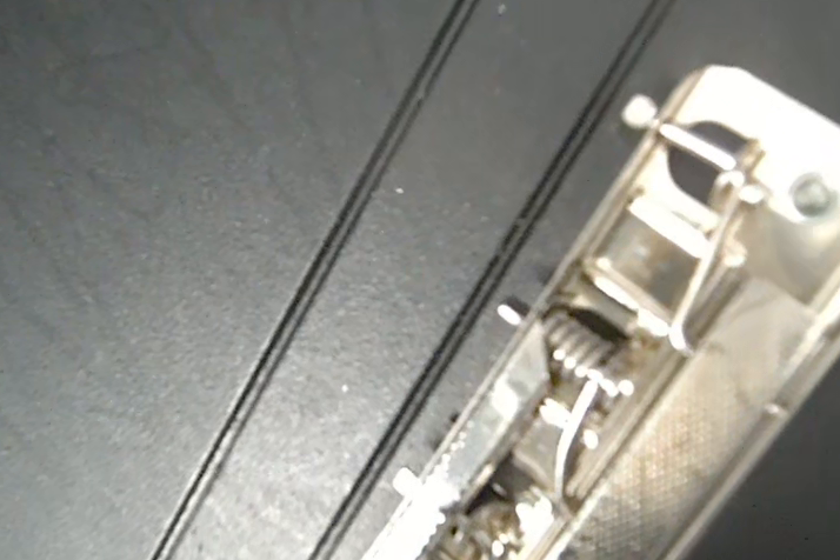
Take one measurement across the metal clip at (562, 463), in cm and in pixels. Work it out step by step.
Real span ≈ 3.0 cm
Opposite edges: (474, 396), (681, 555)
Span in the image = √((681 - 474)² + (555 - 396)²) = 261 px
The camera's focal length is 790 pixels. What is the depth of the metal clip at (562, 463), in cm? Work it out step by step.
Distance from the camera = focal length × real span / span in the image = 790 × 3.0 / 261 = 9.1 cm
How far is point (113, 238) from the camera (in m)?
0.119
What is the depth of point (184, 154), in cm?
11.4
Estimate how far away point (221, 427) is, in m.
0.115
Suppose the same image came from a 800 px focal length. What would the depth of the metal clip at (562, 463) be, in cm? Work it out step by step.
Distance from the camera = focal length × real span / span in the image = 800 × 3.0 / 261 = 9.2 cm
